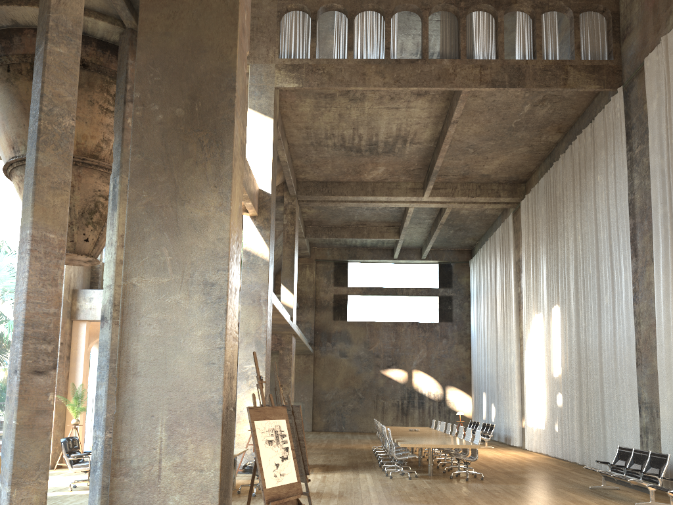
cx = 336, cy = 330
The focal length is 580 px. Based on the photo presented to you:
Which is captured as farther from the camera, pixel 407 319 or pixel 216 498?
pixel 407 319

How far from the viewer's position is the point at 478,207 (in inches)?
847

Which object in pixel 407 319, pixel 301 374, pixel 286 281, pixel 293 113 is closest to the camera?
pixel 293 113

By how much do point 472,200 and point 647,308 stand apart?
9941mm

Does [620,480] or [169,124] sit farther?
[620,480]

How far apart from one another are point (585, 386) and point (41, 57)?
13.6 m

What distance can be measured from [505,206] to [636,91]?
8.85m

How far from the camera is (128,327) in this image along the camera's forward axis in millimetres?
5832

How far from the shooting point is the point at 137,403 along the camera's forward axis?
18.8 feet

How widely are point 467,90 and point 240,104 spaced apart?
28.8 ft

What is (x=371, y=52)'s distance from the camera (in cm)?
1380

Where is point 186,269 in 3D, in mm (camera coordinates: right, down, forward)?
(-1525, -626, 5891)

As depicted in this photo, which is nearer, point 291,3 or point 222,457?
point 222,457

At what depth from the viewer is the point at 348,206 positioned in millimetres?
23356

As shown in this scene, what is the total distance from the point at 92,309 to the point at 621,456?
11.6 m

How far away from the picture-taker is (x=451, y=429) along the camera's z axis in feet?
94.7

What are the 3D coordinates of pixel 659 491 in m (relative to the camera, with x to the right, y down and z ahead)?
(6.13, 3.05, 10.96)

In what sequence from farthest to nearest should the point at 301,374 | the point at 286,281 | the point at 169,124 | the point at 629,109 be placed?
the point at 301,374 > the point at 286,281 > the point at 629,109 > the point at 169,124

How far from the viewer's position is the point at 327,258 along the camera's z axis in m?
29.7

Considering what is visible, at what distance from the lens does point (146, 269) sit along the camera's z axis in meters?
5.90

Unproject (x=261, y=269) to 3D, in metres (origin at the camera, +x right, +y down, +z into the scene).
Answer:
(-1.68, -1.37, 12.89)

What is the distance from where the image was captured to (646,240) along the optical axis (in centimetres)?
1204

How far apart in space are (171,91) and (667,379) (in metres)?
9.84
